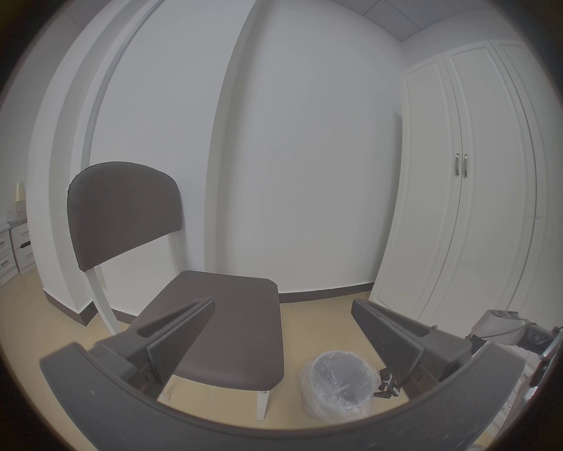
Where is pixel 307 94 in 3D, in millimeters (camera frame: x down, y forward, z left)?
(-811, 744, -162)

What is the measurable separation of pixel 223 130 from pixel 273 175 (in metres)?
0.352

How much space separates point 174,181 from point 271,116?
630mm

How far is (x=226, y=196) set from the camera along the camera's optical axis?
788mm

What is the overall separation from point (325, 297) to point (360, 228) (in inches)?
23.96

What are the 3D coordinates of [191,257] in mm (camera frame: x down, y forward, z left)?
(124, 545, 356)

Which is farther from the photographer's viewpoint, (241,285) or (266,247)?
(266,247)

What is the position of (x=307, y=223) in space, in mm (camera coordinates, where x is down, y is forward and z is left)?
(-20, 935, -163)

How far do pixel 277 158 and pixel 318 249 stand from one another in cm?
63.2

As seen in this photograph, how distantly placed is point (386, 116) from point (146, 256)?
5.739ft

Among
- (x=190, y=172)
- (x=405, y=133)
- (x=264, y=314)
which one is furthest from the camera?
(x=405, y=133)

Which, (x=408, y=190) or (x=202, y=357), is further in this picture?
(x=408, y=190)

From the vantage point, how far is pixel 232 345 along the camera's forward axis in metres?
0.263

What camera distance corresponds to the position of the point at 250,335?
0.972 feet

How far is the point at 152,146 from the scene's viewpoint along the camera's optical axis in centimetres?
41.2

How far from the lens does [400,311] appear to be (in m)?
0.693

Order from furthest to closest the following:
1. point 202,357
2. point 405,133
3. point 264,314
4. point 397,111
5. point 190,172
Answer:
point 397,111
point 405,133
point 190,172
point 264,314
point 202,357

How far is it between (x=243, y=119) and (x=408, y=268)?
1253 mm

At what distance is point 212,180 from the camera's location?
59.6cm

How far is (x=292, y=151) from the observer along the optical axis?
2.670ft

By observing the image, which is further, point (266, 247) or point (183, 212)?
point (266, 247)

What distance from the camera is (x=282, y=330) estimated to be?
78.7cm

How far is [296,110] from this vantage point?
2.490 feet
